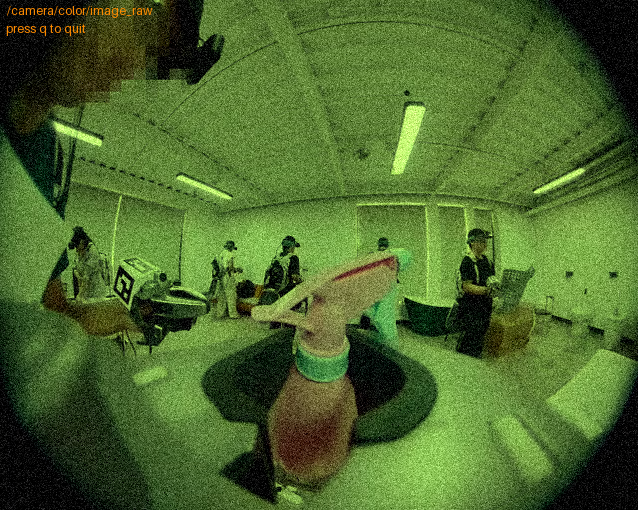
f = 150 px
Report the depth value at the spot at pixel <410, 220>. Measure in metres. 3.09 m
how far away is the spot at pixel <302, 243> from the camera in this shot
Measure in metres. 3.59 m
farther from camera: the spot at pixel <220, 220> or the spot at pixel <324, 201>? the spot at pixel <220, 220>
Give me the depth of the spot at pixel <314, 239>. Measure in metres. 3.53 m
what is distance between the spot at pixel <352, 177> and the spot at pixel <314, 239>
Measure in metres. 1.59 m
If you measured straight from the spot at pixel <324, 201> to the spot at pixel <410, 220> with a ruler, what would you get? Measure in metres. 2.05 m
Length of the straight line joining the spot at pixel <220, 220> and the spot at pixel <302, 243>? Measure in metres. 2.95 m
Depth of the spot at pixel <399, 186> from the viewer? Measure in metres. 2.81 m
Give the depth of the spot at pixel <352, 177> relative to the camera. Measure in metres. 2.81 m
